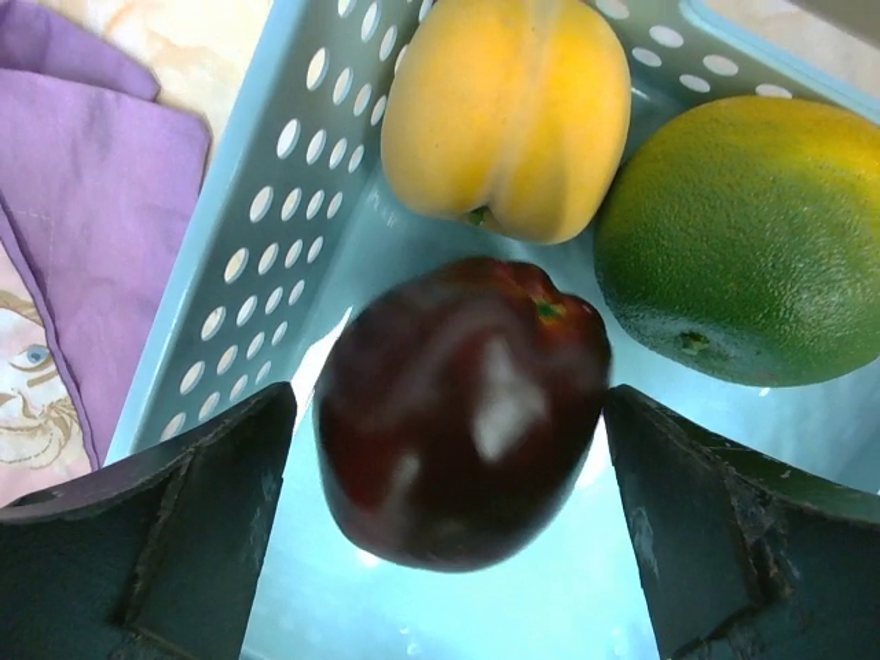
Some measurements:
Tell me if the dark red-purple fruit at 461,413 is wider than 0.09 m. No.
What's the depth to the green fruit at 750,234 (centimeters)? The green fruit at 750,234 is at a depth of 10.9 cm.
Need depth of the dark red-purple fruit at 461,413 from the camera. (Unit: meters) The distance between the lens and the dark red-purple fruit at 461,413 is 0.115 m.
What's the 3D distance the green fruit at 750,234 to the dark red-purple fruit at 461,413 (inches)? The distance from the green fruit at 750,234 to the dark red-purple fruit at 461,413 is 2.8 in.
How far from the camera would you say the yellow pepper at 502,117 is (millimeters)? From the lens, the yellow pepper at 502,117 is about 114 mm away.
